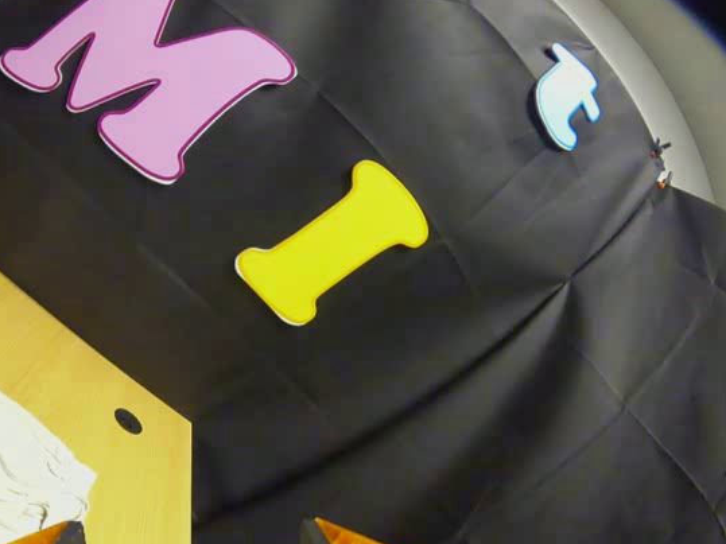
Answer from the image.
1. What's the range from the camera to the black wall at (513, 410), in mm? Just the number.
770
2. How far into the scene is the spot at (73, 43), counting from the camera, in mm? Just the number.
424
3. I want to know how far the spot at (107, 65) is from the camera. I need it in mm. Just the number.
454
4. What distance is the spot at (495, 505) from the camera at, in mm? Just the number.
634
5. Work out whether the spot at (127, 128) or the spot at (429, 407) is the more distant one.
spot at (429, 407)
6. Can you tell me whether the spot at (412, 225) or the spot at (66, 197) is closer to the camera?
spot at (66, 197)
